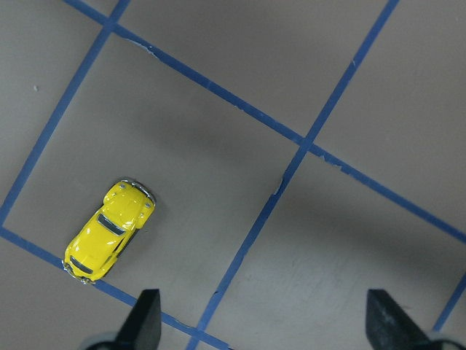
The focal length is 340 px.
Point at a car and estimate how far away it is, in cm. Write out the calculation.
Location: (92, 251)
Endpoints: (74, 277), (142, 185)
Span in the image = √((142 - 74)² + (277 - 185)²) = 114 px
Real span ≈ 10.8 cm
Depth = focal length × real span / span in the image = 340 × 10.8 / 114 = 32.2 cm
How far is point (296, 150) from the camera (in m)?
0.330
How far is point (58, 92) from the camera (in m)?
0.316
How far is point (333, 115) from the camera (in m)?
0.330
